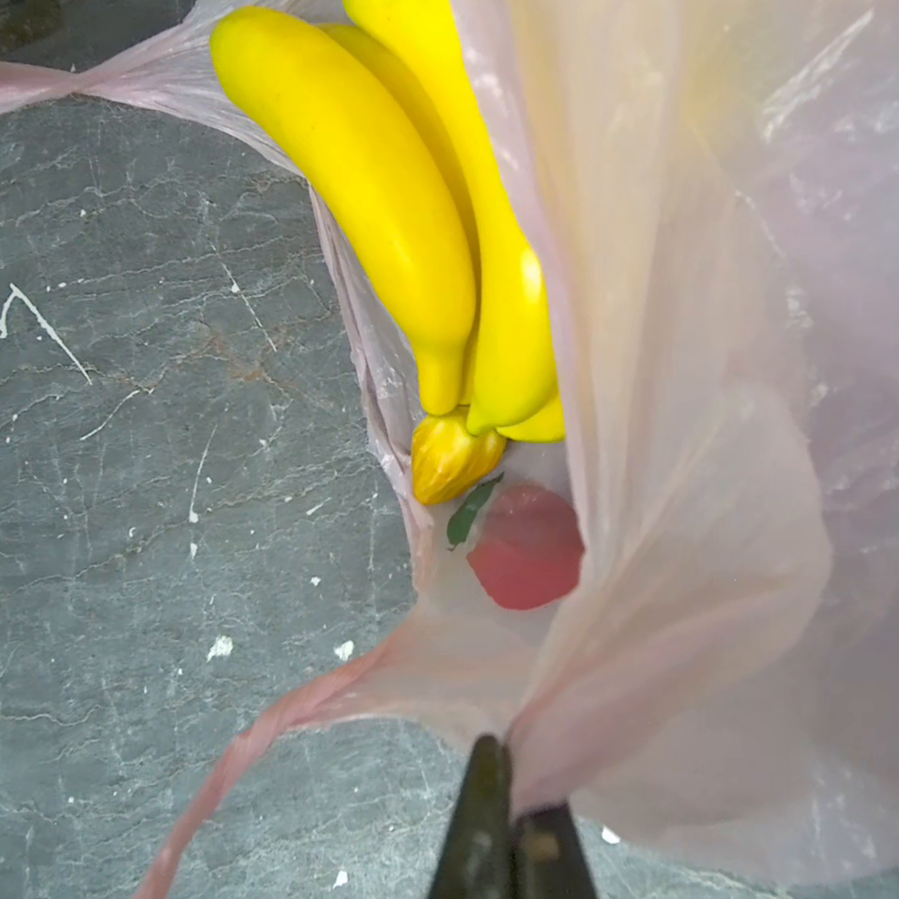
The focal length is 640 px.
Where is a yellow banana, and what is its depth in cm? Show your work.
Location: (292, 75)
Edges: (334, 216), (431, 155)
Size in pixels = sqrt((431 - 334)^2 + (216 - 155)^2) = 115 px
True size: about 3.2 cm
Distance = focal length * true size / size in pixels = 640 * 3.2 / 115 = 17.8 cm
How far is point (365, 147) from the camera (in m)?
0.178
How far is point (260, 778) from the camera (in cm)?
23.9
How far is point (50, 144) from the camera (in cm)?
31.6
